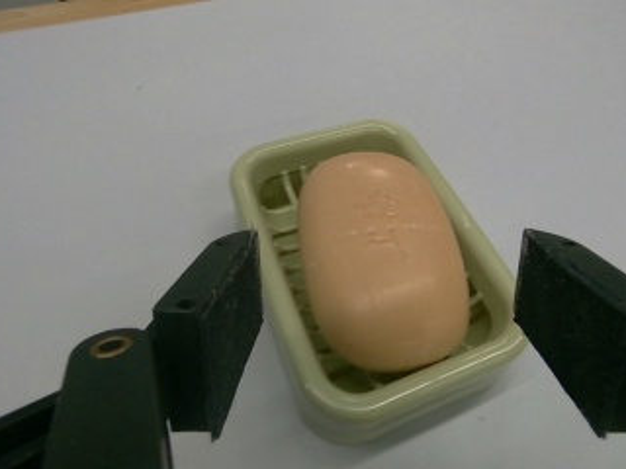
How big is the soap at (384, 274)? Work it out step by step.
Real size: about 8.5 cm
Edges: (354, 153), (408, 369)
Size in the image = sqrt((408 - 354)^2 + (369 - 153)^2) = 223 px
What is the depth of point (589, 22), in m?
0.324
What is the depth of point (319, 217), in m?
0.156
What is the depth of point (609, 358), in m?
0.069
